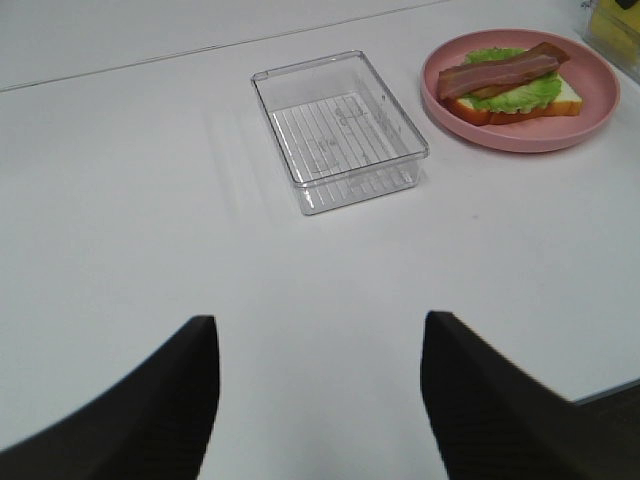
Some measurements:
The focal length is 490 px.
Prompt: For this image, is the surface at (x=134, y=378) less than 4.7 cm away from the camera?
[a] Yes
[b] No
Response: [b] No

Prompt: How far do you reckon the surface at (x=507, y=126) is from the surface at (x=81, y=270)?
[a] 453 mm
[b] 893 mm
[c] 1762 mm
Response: [a] 453 mm

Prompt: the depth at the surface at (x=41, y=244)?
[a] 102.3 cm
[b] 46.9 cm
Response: [b] 46.9 cm

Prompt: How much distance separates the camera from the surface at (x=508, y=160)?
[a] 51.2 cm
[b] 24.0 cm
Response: [a] 51.2 cm

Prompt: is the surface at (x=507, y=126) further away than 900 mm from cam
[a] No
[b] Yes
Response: [a] No

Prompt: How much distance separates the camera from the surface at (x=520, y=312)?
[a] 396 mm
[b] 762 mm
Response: [a] 396 mm

